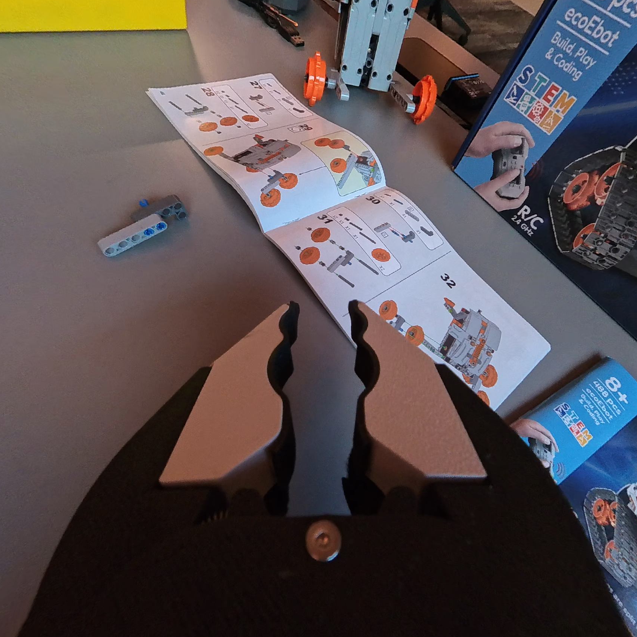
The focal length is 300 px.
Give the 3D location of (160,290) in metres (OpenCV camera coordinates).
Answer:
(-0.094, -0.016, 0.183)

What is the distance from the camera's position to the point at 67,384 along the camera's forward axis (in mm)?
149

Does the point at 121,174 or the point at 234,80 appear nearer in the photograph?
the point at 121,174

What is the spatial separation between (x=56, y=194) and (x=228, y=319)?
14.3 centimetres

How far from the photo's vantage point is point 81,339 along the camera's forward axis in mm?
161

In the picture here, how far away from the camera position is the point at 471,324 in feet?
0.686

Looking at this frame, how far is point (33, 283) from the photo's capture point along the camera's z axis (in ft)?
0.564

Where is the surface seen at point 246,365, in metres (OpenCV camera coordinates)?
(-0.022, 0.015, 0.095)

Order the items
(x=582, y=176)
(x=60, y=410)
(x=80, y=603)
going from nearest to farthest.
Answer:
1. (x=80, y=603)
2. (x=60, y=410)
3. (x=582, y=176)

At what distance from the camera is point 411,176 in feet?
0.933

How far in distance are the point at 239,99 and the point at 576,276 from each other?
337 mm

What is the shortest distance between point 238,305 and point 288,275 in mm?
40

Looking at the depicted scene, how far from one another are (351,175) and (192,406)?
0.741ft

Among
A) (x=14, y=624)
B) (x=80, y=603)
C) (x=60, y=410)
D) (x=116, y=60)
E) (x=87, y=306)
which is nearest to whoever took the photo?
(x=80, y=603)

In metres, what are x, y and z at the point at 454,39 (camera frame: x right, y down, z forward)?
(1.115, -2.267, 2.518)

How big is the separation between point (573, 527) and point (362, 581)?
0.041 metres

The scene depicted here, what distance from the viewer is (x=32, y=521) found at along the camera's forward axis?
12.2 cm

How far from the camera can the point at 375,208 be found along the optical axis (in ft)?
0.797

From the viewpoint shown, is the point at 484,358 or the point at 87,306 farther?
the point at 484,358

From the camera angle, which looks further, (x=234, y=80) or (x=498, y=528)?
(x=234, y=80)

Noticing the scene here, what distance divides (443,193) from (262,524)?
30.2 centimetres

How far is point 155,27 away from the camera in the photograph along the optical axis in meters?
0.322

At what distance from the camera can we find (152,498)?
0.060m
